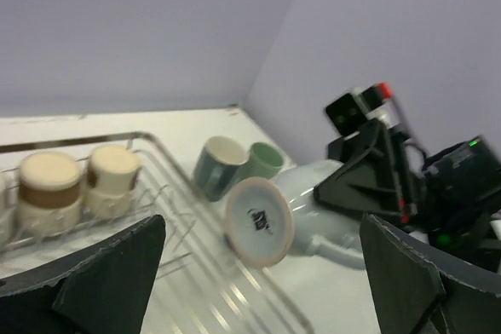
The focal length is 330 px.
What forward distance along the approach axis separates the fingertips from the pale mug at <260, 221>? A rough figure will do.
About 6 centimeters.

